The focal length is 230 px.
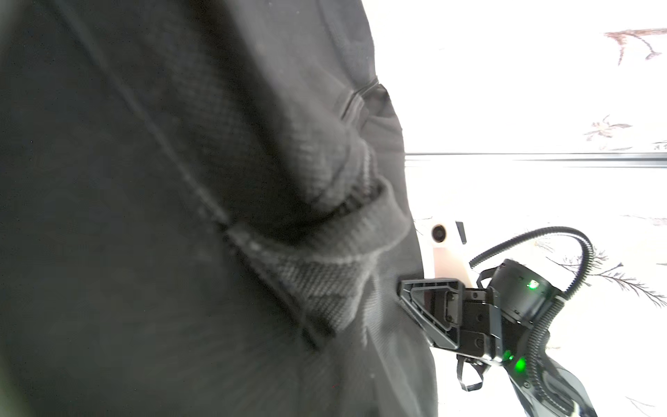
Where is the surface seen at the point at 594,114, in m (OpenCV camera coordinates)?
(0.552, -0.185, 0.502)

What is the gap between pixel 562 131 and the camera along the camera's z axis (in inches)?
22.05

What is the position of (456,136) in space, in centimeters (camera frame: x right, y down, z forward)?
(31.5, -17.3, 62.4)

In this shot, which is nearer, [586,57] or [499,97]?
[586,57]

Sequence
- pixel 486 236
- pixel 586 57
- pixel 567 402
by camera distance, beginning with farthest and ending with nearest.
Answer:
pixel 486 236
pixel 586 57
pixel 567 402

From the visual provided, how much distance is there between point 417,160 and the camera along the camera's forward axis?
72.9 centimetres

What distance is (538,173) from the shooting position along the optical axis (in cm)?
66.1

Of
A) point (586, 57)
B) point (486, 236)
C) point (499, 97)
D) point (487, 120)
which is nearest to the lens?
point (586, 57)

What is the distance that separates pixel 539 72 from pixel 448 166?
0.319 m

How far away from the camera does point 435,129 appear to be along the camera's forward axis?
608mm

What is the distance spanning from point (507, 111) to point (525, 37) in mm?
187

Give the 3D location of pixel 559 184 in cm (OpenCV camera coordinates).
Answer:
(61.0, -5.5, 64.3)

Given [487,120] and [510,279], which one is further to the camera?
[487,120]

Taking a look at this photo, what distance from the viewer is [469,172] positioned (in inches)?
27.82

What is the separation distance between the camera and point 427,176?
733 millimetres

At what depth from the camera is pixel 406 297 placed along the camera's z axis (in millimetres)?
218

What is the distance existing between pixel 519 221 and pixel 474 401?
458 mm

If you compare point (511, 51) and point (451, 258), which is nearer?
point (451, 258)

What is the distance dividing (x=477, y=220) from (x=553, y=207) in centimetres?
19.3

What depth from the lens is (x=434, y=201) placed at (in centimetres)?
71.2

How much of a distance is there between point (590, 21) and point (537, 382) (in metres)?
0.458

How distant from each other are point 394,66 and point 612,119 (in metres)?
0.503

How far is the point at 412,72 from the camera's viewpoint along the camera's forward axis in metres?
0.447
